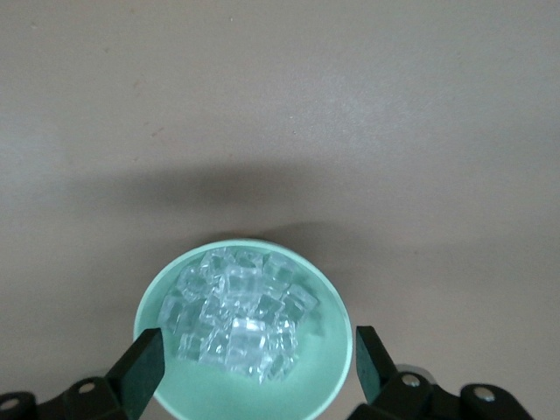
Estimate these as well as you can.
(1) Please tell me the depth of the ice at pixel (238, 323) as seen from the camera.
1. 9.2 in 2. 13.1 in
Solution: 1.
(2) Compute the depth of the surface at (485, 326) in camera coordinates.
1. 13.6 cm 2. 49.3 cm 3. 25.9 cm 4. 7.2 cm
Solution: 3.
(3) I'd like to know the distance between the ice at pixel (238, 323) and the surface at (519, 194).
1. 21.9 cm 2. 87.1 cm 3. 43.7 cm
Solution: 1.
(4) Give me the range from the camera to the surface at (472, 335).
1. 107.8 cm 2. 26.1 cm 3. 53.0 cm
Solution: 2.
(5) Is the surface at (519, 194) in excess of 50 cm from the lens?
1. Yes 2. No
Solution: 2.
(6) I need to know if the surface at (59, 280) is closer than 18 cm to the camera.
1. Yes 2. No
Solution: 2.
